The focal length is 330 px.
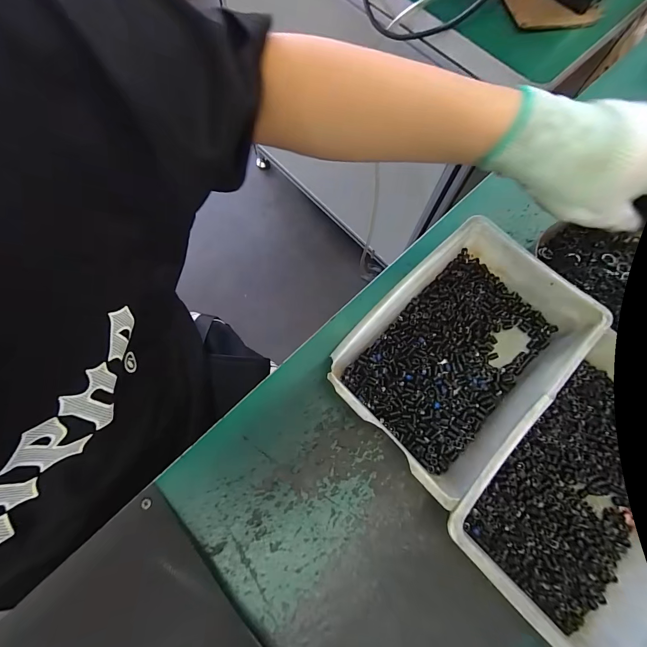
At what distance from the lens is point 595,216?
0.234 meters

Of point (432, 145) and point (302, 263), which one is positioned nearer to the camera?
point (432, 145)

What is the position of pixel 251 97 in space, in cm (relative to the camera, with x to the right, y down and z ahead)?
(-4.8, -14.9, 21.9)

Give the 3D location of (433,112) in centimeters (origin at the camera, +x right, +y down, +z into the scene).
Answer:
(7.7, -14.7, 23.0)

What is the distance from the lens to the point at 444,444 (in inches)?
10.72

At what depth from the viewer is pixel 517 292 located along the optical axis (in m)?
0.312

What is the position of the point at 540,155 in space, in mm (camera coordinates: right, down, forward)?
(141, -109, 214)

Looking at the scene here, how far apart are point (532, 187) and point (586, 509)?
0.252m

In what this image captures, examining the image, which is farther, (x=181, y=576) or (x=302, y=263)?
(x=302, y=263)

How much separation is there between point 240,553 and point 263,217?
1.099m

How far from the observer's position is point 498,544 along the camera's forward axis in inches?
9.87

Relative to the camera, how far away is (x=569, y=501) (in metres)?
0.260

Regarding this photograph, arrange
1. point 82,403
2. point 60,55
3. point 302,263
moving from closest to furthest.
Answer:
1. point 60,55
2. point 82,403
3. point 302,263

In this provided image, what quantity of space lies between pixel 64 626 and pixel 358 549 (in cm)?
22.9

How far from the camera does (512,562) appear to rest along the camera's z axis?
245 millimetres

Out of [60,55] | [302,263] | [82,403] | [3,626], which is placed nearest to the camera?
[60,55]

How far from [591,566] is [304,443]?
232mm

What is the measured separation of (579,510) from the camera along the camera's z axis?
0.260 m

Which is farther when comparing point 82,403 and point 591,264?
point 591,264

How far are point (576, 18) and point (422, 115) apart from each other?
38.4cm

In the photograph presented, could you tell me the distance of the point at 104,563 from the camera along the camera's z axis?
25.8 centimetres

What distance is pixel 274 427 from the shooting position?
0.965 feet

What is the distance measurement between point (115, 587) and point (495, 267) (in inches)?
16.43
